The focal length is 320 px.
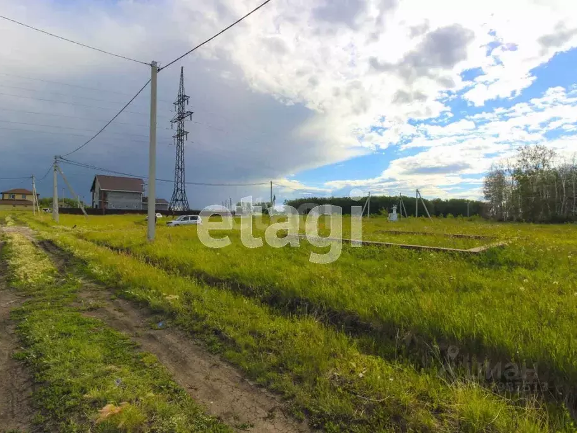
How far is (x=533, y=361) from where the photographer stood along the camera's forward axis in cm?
297

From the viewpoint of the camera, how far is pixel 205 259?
8.08 m

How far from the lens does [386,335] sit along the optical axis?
12.9ft

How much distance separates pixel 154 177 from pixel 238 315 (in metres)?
8.96

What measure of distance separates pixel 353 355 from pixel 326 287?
194 centimetres

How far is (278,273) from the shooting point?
20.7ft

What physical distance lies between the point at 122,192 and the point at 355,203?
48.6 metres

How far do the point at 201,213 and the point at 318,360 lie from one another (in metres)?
30.6

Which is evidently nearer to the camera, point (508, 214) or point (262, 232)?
point (262, 232)

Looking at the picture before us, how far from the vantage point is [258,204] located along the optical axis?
42.2 metres

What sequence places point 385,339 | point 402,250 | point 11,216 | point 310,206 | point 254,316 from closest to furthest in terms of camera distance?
point 385,339, point 254,316, point 402,250, point 310,206, point 11,216

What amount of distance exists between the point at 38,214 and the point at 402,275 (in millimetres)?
52379

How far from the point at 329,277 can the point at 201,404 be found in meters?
3.55

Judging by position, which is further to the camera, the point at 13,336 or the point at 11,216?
the point at 11,216

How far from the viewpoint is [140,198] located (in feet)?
219

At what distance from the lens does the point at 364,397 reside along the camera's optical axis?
2725 mm

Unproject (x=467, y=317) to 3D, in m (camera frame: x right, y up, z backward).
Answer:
(2.05, -1.15, -3.75)

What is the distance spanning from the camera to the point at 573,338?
3.18 m

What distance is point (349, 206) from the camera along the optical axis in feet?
131

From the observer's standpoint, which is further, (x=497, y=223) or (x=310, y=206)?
(x=497, y=223)

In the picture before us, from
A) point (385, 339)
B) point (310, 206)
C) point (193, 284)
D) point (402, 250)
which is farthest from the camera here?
point (310, 206)

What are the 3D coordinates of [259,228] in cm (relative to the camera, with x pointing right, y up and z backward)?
(-150, -65, -1667)

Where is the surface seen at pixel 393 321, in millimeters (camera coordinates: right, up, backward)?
(1289, -1292, -3992)
